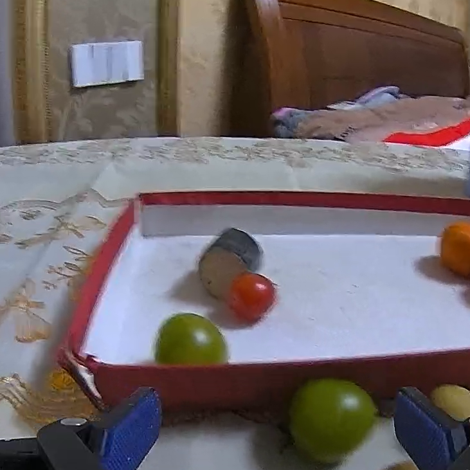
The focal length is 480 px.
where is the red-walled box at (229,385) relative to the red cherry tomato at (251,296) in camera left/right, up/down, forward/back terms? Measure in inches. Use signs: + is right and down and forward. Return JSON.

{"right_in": -0.2, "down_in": 1.3, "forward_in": -2.7}

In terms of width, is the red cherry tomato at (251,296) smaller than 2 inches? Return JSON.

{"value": true}

